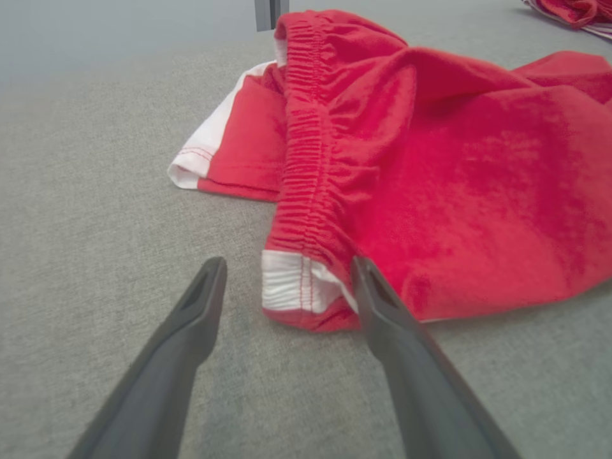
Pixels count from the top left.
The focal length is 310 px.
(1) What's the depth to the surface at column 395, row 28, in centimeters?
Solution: Somewhere near 32 cm.
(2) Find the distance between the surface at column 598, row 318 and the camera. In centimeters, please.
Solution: 13 cm, roughly.
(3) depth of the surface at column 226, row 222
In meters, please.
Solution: Maybe 0.15 m.
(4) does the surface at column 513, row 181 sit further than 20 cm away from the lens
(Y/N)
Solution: N.
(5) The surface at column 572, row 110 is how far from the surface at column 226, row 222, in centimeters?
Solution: I'd say 15 cm.
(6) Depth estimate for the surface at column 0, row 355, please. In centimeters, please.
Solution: Maybe 11 cm.
